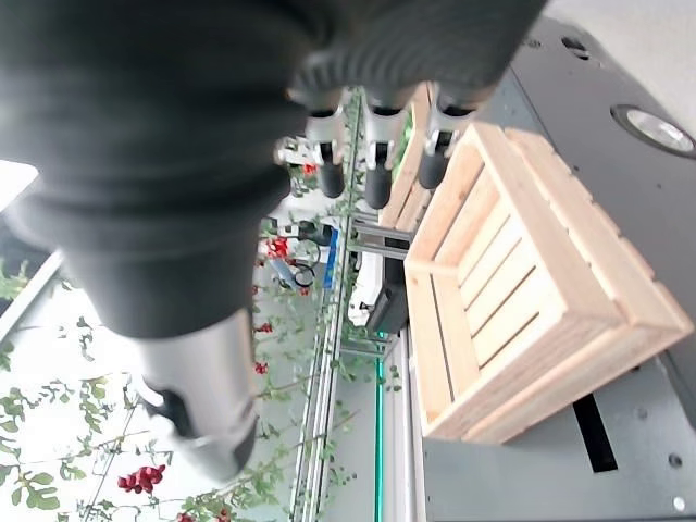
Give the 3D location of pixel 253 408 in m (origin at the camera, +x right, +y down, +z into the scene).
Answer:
(-0.018, 0.030, 0.078)

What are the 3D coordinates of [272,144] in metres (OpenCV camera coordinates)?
(-0.010, -0.023, 0.060)

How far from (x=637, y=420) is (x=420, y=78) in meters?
0.397

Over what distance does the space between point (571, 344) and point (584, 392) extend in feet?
0.286

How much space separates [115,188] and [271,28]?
0.033 meters

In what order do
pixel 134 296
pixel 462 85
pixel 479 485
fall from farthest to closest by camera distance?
1. pixel 479 485
2. pixel 462 85
3. pixel 134 296

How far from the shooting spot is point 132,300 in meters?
0.058

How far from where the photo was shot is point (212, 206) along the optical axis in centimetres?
5.5

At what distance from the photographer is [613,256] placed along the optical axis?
13.11 inches

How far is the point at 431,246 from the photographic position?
2.290 feet

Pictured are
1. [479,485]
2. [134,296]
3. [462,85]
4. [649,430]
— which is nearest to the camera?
[134,296]

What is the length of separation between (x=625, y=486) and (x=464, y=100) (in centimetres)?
40.5

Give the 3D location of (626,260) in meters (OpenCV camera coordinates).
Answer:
(0.284, -0.017, 0.331)

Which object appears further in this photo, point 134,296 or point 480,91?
point 480,91

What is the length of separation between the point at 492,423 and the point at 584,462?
3.83 inches

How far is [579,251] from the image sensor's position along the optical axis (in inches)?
13.20

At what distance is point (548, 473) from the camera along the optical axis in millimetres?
417

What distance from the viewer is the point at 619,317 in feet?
0.908

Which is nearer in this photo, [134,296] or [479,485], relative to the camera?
[134,296]

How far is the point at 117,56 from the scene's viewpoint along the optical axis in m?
0.043

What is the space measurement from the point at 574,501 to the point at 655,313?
9.15 inches

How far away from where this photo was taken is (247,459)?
80mm

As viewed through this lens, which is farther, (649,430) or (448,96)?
(649,430)
